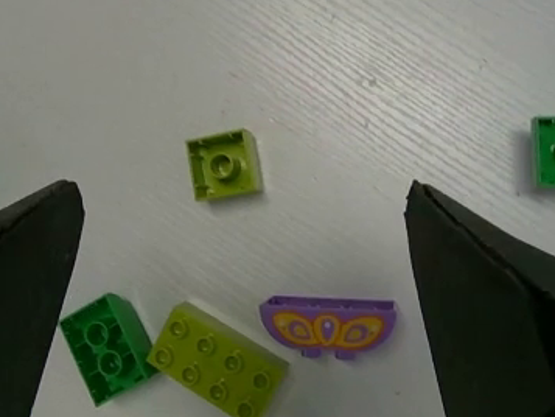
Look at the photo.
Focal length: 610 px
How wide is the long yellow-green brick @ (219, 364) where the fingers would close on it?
Around 3.5 centimetres, I'd say.
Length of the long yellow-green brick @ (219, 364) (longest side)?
Probably 6.4 centimetres.
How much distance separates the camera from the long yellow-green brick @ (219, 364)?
It's 29.7 centimetres away.
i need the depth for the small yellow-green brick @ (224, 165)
Depth: 31.2 centimetres.
